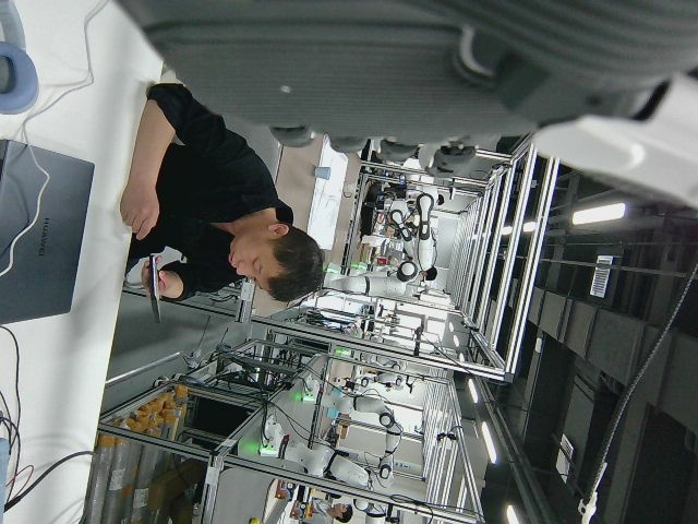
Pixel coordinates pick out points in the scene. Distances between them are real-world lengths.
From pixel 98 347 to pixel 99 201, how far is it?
304 millimetres

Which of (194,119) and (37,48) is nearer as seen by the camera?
(37,48)

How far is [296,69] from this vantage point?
94mm

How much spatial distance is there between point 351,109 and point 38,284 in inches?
38.48

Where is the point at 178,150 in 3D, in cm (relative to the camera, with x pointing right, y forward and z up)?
(-40.4, 118.3, 25.7)

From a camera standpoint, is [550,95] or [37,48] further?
[37,48]

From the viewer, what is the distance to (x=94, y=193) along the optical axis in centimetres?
96.8

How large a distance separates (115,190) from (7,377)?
39.2cm

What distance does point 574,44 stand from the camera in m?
0.074

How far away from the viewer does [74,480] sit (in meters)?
1.052

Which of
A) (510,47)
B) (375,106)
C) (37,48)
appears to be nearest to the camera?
(510,47)

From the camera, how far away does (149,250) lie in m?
1.243

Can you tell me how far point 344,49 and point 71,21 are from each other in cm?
99.0

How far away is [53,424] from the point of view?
0.987 m

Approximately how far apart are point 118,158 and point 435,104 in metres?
1.033

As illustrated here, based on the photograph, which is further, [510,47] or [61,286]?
[61,286]

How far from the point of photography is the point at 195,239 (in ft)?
4.032

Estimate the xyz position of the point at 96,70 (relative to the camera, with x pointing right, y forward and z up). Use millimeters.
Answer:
(-466, 923, 347)

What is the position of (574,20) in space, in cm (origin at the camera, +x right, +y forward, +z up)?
(3.2, 7.2, 3.4)

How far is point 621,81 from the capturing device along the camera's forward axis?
78 millimetres

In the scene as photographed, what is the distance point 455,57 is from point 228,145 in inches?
43.58

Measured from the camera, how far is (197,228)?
1.220m

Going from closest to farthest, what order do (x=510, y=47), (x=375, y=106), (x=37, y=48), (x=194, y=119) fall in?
(x=510, y=47)
(x=375, y=106)
(x=37, y=48)
(x=194, y=119)
